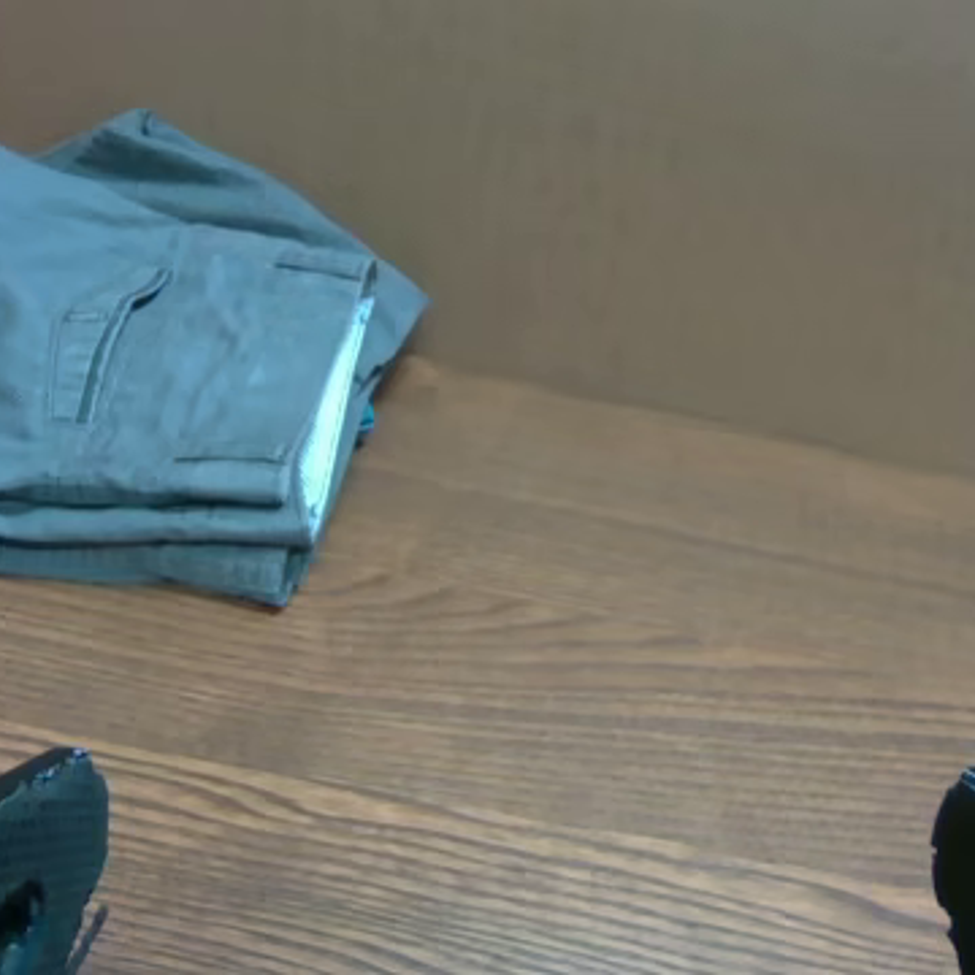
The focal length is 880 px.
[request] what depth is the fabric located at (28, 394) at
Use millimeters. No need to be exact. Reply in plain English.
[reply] Depth: 374mm.
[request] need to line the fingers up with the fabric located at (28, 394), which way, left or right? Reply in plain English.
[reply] I'm going with left.
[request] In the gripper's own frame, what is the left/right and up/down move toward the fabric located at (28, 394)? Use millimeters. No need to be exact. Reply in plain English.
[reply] It's 215mm to the left and 56mm down.
